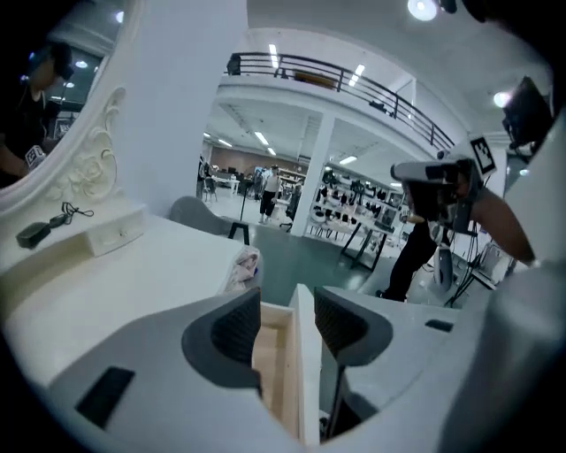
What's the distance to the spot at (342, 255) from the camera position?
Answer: about 246.6 cm
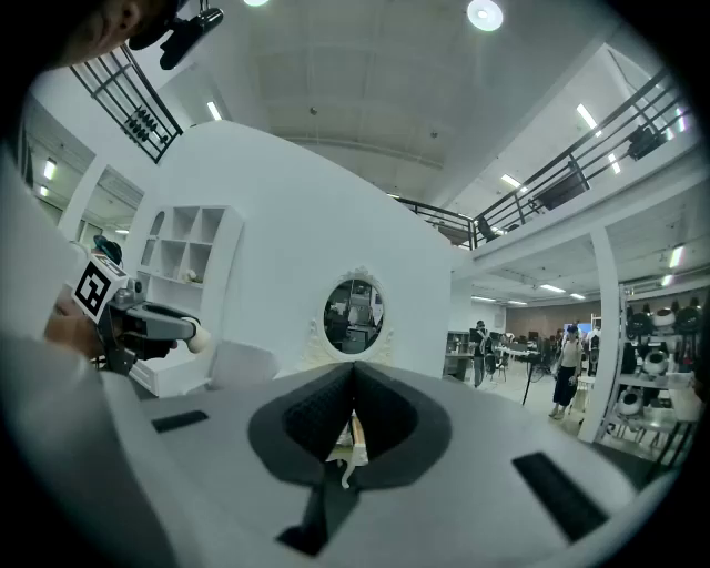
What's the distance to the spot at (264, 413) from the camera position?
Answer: about 4.6 cm
